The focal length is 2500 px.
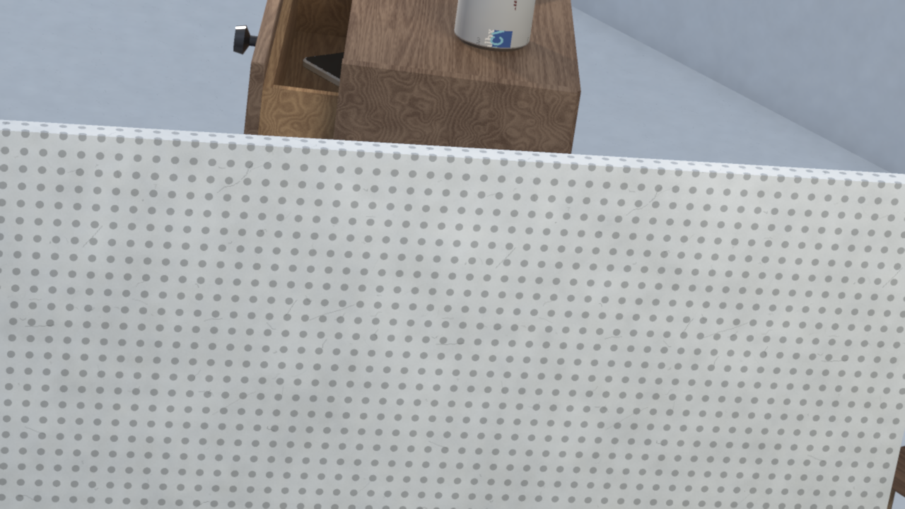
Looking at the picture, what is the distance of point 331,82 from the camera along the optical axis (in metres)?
2.400

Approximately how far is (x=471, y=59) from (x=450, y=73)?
0.048m

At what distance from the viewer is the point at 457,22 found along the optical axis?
2.166 meters

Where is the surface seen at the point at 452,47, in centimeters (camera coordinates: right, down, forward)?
(0.0, -17.8, 215.3)

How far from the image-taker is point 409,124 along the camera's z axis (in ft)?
6.874

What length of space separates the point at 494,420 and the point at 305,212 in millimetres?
231

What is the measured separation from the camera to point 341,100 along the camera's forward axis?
2.087 metres

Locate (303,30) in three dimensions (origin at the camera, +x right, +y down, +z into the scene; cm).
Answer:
(-15.1, -22.6, 253.2)

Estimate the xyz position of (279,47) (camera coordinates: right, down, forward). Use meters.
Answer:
(-0.152, -0.183, 2.204)

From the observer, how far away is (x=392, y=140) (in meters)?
2.101

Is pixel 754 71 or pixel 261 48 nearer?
pixel 261 48

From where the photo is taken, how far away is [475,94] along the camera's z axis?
2084 millimetres

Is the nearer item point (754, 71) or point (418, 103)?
point (418, 103)

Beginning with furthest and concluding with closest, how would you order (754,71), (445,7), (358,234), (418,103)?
(754,71) > (445,7) > (418,103) > (358,234)

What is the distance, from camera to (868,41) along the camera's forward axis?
5763mm

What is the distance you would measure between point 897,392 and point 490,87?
0.421 meters

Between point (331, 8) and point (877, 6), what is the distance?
3399 mm

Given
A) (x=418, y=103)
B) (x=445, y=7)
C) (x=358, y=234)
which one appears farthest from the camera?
(x=445, y=7)

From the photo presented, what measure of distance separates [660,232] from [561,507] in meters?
0.239

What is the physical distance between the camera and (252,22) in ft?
20.240

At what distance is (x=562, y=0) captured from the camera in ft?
7.608

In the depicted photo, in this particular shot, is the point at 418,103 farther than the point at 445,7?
No

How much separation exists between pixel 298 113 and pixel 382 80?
8.4 centimetres
